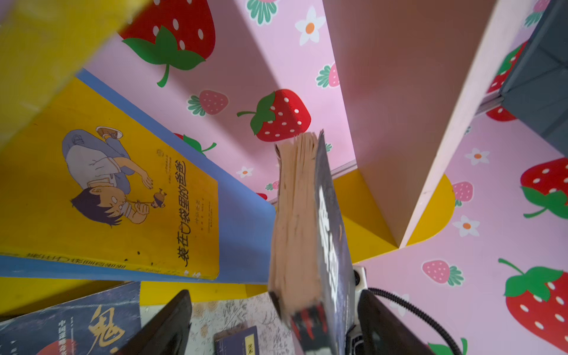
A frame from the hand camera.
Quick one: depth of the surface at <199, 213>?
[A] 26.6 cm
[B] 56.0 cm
[A]
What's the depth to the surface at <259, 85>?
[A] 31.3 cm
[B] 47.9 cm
[B]
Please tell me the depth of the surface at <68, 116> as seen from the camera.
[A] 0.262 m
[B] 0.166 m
[B]
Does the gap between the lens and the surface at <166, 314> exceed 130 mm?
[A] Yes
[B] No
[B]
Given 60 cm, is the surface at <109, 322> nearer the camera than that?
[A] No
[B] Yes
[B]
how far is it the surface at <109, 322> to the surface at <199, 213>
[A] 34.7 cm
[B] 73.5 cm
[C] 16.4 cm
[C]
